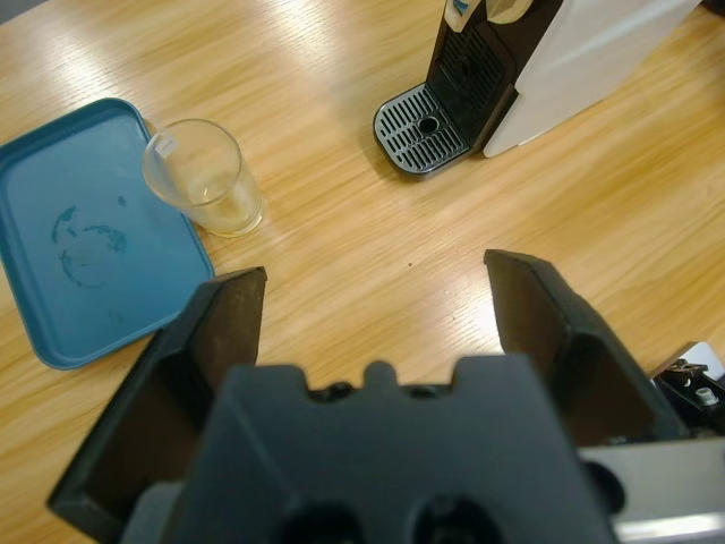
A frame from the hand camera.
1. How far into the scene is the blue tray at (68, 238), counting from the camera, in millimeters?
321
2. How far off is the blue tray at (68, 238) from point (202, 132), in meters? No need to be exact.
0.18
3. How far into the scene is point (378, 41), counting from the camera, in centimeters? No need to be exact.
37
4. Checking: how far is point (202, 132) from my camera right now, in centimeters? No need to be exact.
27
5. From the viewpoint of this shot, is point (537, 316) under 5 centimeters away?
no
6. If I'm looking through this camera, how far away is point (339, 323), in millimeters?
323
